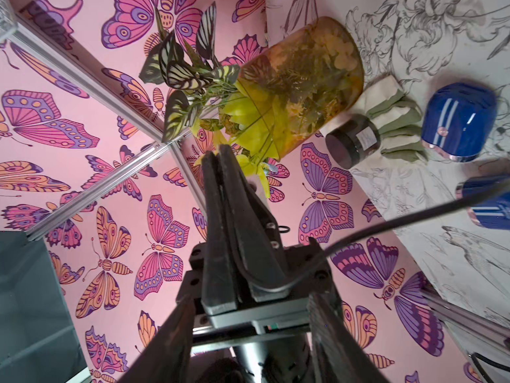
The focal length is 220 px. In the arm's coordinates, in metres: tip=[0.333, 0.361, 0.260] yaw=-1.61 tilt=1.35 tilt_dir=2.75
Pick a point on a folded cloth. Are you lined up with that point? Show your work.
Folded cloth: at (394, 125)
Spot straight below the gripper: right of the picture
Error right in the picture ≈ 0.013 m (measured in the arm's xy plane; from this camera angle, the point appears left of the landing spot)
Error up in the picture ≈ -0.231 m
Picture right, in the arm's axes = (cos(yaw), sin(yaw)) = (cos(-1.61), sin(-1.61)) = (-0.039, -0.999)
Picture up, in the arm's axes = (-sin(yaw), cos(yaw)) = (0.999, -0.039)
Move = error right × picture right + error up × picture up = 0.013 × (-0.039, -0.999) + (-0.231) × (0.999, -0.039) = (-0.231, -0.004) m
Target = tip + move = (0.333, 0.361) + (-0.231, -0.004) = (0.102, 0.357) m
Length of the move = √((-0.231)² + (-0.004)²) = 0.231 m
Lined up (within 0.02 m)? 0.231 ≥ 0.02, so no
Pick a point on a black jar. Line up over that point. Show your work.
Black jar: at (350, 142)
Spot straight below the gripper: right of the picture
Error right in the picture ≈ 0.005 m (measured in the arm's xy plane; from this camera angle, the point appears left of the landing spot)
Error up in the picture ≈ -0.270 m
Picture right, in the arm's axes = (cos(yaw), sin(yaw)) = (cos(-1.61), sin(-1.61)) = (-0.039, -0.999)
Picture up, in the arm's axes = (-sin(yaw), cos(yaw)) = (0.999, -0.039)
Move = error right × picture right + error up × picture up = 0.005 × (-0.039, -0.999) + (-0.270) × (0.999, -0.039) = (-0.270, 0.006) m
Target = tip + move = (0.333, 0.361) + (-0.270, 0.006) = (0.063, 0.367) m
Length of the move = √((-0.270)² + 0.006²) = 0.270 m
Lined up already (within 0.02 m)? 0.270 ≥ 0.02, so no
